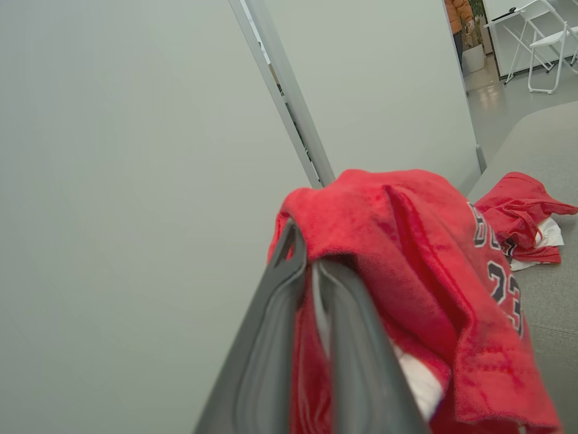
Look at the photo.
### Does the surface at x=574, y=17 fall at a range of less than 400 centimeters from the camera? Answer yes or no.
Yes

